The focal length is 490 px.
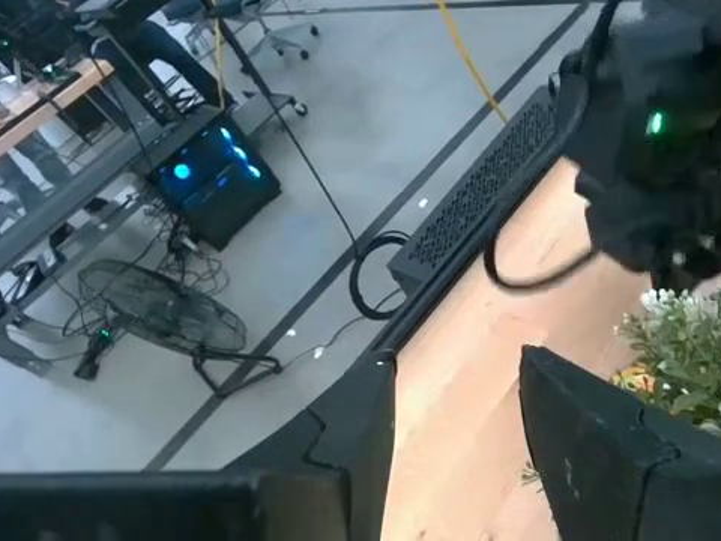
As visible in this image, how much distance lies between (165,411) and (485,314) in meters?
1.719

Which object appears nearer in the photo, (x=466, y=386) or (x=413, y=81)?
(x=466, y=386)

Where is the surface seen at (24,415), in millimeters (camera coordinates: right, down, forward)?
(-1469, 639, 2268)

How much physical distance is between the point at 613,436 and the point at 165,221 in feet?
8.796

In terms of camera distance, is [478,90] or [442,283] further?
[478,90]

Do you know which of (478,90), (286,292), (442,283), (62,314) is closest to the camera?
(442,283)

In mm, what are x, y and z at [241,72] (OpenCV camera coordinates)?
(-819, -1371, 3470)

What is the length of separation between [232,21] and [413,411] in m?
3.654

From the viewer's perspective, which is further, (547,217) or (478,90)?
(478,90)

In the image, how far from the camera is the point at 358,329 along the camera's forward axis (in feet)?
5.478

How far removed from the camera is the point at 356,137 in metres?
2.572

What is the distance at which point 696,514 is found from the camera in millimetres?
45

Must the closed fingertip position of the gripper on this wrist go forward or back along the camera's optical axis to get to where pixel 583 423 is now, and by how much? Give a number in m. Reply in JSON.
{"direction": "back", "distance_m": 0.039}

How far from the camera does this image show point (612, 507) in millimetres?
62

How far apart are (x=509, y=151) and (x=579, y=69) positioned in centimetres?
81.7

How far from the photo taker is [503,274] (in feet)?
1.533

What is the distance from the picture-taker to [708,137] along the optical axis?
0.232 meters

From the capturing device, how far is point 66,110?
95.11 inches

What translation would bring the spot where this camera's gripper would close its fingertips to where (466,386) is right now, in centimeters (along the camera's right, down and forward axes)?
(7.0, 8.0, 30.1)

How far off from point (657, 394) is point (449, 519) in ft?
0.735

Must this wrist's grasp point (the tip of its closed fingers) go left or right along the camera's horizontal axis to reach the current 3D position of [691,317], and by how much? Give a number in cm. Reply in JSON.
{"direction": "right", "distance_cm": 10.9}

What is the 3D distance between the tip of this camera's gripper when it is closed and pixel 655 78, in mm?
186

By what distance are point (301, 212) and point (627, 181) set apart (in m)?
2.150

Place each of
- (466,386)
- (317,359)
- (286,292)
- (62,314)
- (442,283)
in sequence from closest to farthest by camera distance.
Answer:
(466,386) < (442,283) < (317,359) < (286,292) < (62,314)

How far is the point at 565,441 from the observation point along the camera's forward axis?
7.6cm

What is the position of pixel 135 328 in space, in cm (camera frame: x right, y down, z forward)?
(-71.1, 18.5, 161.9)

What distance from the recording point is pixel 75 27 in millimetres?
2480
